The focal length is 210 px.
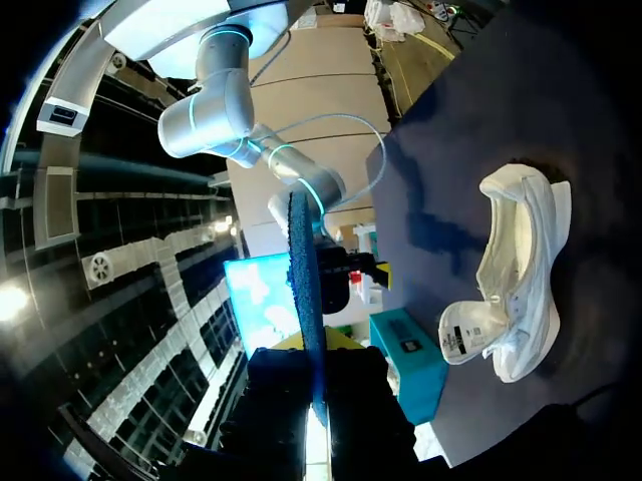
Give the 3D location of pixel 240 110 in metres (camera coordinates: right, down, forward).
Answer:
(-0.134, -0.229, 0.290)

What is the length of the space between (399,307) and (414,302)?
0.552ft

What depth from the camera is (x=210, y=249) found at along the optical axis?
21.566 ft

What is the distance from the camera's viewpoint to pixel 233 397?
5022mm

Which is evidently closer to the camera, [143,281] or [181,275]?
[143,281]

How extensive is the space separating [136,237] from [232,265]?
13.967 ft

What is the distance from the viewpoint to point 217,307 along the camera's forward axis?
20.152 feet

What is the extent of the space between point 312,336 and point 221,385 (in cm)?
699.2

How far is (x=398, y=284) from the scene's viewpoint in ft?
2.568

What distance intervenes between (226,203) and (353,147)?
6.820 meters

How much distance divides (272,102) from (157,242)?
471.8 centimetres

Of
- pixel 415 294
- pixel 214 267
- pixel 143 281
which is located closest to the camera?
pixel 415 294

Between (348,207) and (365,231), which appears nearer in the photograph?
(365,231)

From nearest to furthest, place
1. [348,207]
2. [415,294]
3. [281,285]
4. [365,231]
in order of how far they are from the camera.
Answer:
[415,294] < [281,285] < [365,231] < [348,207]

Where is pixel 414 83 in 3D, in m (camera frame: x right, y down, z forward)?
(0.856, -1.453, 1.348)

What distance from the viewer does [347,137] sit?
78.13 inches

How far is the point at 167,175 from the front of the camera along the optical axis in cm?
472.5

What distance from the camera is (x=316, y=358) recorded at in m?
0.077

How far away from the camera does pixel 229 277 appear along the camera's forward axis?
1.596 metres

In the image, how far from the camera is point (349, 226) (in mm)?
2007

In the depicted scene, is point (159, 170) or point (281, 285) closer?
point (281, 285)

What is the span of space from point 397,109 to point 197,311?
21.101ft

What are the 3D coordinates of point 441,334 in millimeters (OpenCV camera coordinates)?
(129, 94, 182)
